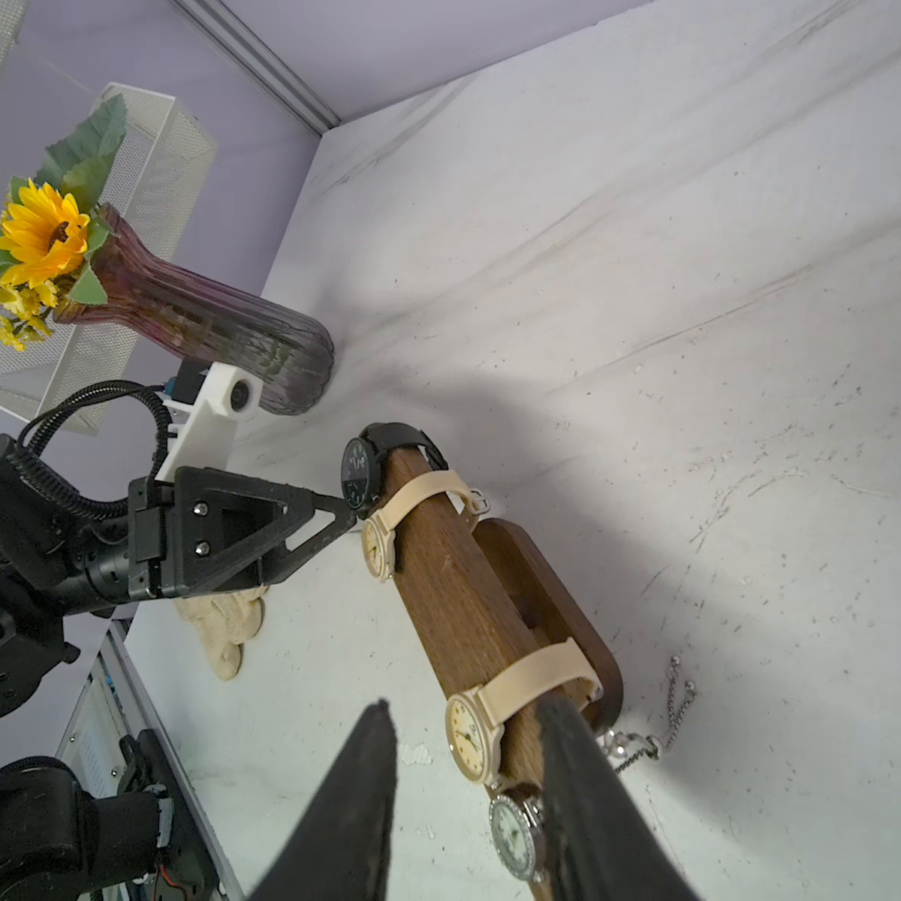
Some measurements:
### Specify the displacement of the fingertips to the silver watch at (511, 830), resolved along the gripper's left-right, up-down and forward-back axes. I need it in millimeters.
17 mm to the right; 115 mm down; 44 mm forward

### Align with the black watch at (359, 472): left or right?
Left

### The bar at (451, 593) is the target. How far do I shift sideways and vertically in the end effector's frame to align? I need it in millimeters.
7 mm to the left; 78 mm down

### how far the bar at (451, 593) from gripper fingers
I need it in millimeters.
143 mm

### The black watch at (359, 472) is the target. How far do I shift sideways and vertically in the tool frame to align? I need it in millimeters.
62 mm to the left; 59 mm down

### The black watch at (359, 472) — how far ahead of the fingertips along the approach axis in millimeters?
192 mm

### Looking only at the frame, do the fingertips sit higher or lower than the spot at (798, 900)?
Higher

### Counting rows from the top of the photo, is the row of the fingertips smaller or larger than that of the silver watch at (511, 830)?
Smaller

